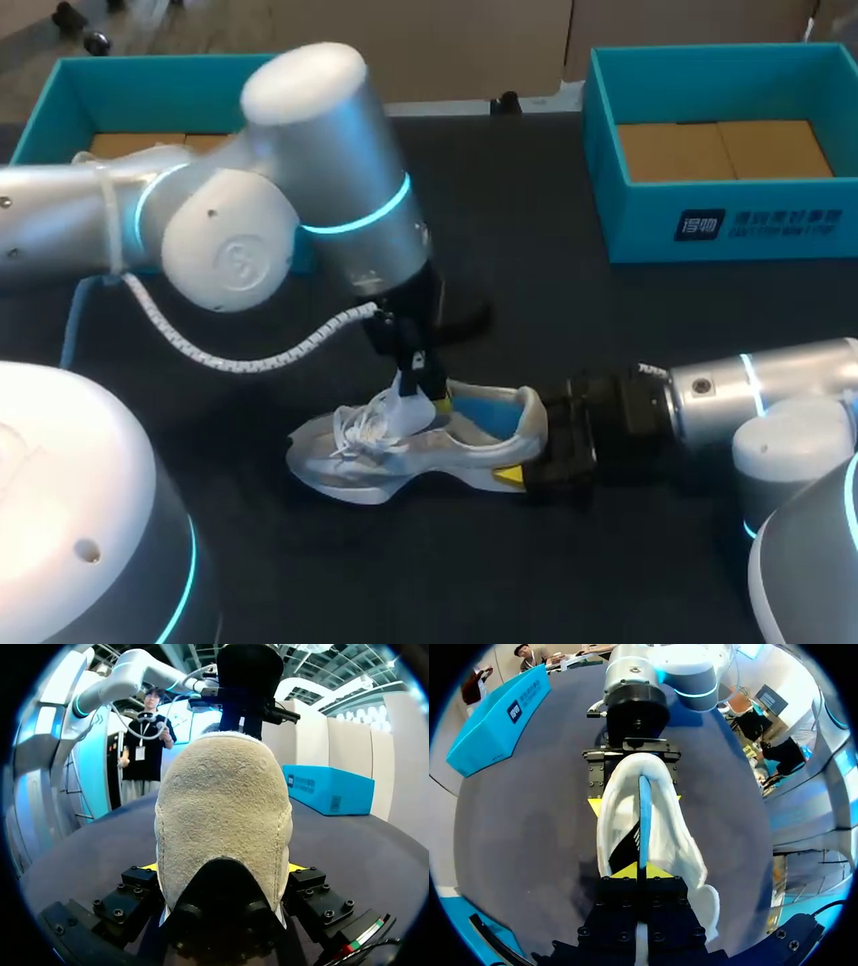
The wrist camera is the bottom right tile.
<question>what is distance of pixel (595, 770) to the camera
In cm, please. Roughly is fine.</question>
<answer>17 cm</answer>
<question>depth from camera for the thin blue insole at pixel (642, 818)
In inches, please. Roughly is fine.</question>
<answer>4 in</answer>
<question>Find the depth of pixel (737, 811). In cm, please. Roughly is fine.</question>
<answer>25 cm</answer>
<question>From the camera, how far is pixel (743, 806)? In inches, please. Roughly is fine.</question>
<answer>10 in</answer>
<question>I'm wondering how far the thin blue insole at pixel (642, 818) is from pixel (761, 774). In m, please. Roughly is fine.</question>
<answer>2.15 m</answer>
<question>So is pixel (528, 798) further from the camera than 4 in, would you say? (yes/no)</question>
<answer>Yes</answer>
